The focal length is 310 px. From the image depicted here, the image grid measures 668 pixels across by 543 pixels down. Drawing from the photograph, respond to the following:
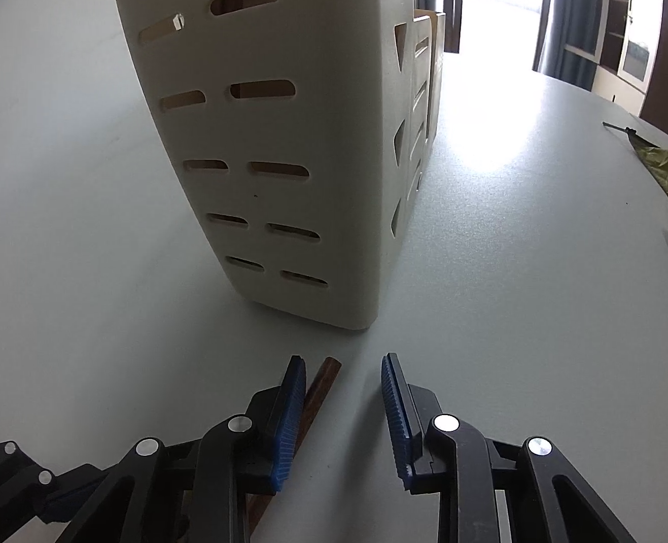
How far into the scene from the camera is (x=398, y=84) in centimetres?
7.6

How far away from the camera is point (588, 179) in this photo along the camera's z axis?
210 millimetres

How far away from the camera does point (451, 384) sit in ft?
0.385

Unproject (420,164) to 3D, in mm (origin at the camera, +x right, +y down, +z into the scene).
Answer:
(50, -64, 171)

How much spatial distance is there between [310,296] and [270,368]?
3.8 cm

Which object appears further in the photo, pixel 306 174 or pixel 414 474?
pixel 306 174

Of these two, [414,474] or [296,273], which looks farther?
[296,273]

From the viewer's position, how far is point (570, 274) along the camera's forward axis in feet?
0.479

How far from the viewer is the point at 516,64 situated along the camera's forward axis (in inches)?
83.48

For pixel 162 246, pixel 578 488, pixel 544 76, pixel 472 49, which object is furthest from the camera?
pixel 472 49

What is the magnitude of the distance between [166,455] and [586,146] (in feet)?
1.439

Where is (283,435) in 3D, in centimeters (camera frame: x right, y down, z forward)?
(-1.4, 4.4, 7.6)

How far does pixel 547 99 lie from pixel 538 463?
535mm

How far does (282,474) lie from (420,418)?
0.042m

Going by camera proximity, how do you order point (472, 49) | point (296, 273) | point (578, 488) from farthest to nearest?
point (472, 49)
point (296, 273)
point (578, 488)

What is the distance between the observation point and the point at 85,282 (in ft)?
0.596

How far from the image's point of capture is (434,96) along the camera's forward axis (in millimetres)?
178

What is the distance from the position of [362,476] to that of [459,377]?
57 mm

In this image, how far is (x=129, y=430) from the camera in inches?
4.43

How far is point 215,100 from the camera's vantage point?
0.069 meters

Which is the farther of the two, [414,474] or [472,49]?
[472,49]

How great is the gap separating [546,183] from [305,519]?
10.67 inches

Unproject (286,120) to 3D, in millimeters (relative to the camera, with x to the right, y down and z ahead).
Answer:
(-12, -37, 68)
